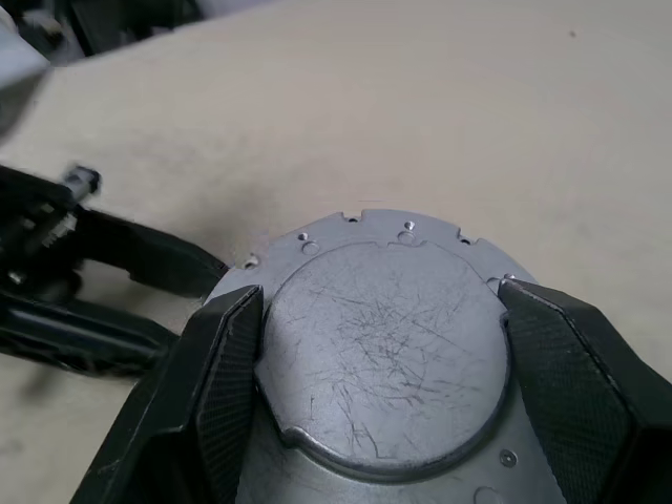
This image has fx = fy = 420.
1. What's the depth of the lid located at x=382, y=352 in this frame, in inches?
3.6 inches
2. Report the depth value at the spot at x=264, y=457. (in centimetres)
8.2 centimetres
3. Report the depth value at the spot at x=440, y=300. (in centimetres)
10.0 centimetres
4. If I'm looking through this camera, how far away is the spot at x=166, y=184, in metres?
0.246 metres
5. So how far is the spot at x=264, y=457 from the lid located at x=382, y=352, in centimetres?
3.3 centimetres
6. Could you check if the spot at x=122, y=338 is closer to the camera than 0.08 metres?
no
